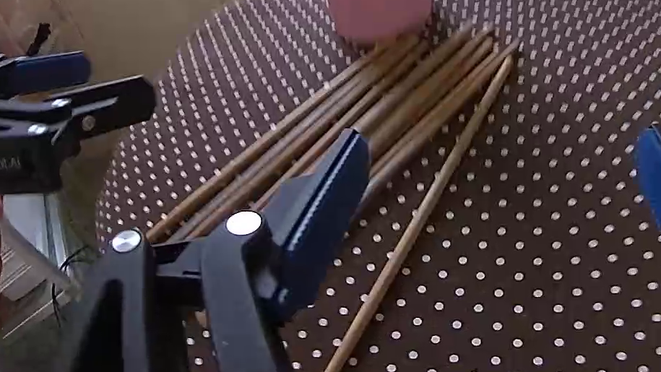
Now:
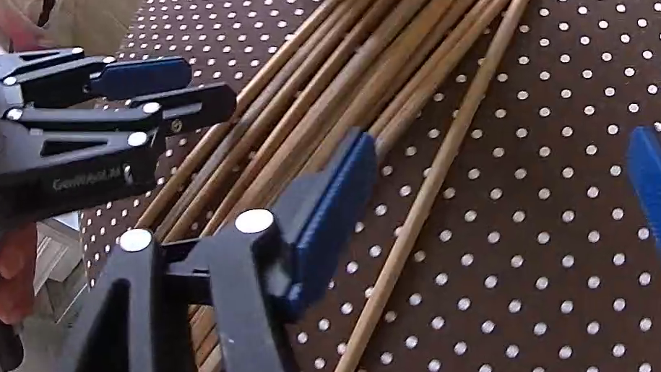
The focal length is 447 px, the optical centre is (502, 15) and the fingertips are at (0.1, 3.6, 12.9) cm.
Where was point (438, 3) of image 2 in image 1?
[446, 68]
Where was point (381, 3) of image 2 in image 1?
[402, 65]
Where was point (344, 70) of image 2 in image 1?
[373, 108]
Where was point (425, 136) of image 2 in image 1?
[434, 156]
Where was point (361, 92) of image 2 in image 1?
[388, 122]
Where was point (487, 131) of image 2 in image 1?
[480, 154]
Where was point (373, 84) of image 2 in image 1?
[398, 116]
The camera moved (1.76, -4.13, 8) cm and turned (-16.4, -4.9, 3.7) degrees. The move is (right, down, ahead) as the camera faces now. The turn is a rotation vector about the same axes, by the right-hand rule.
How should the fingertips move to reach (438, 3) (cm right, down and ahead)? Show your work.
Same point in image 1: (446, 68)
Lens distortion: small
Without the rotation = (446, 68) rotated by (16.4, 4.9, -3.7) degrees = (484, -59)
Disparity in y = -59 - 3 = -62 px
Pixels from centre = -59 - 15 = -74 px
Depth = (focal length * move down - pixels from centre * move ahead) / disparity = (447 * (-4.13) - (-74) * 8) / (-62) = (-1846.11 - (-592)) / (-62) = -1254.11 / (-62) = 20.2 cm
Right of the camera = (x - centre x) * depth / focal length = (438 - 502) * 20.2 / 447 = -2.9 cm
Down from the camera = (y - centre y) * depth / focal length = (3 - 15) * 20.2 / 447 = -0.5 cm
From the fingertips = (right, down, depth) - fingertips = (-2.9, -0.5, 20.2) - (0.1, 3.6, 12.9) = (-3.0, -4.1, 7.3) cm
Between the fingers? no
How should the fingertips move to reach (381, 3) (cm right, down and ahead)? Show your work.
Same point in image 1: (402, 65)
Lens distortion: small
Without the rotation = (402, 65) rotated by (16.4, 4.9, -3.7) degrees = (440, -59)
Disparity in y = -59 - 3 = -62 px
Pixels from centre = -59 - 15 = -74 px
Depth = (focal length * move down - pixels from centre * move ahead) / disparity = (447 * (-4.13) - (-74) * 8) / (-62) = (-1846.11 - (-592)) / (-62) = -1254.11 / (-62) = 20.2 cm
Right of the camera: about -5.7 cm
Down from the camera: about -0.6 cm
From the fingertips = (right, down, depth) - fingertips = (-5.7, -0.6, 20.2) - (0.1, 3.6, 12.9) = (-5.8, -4.2, 7.3) cm
Between the fingers? no
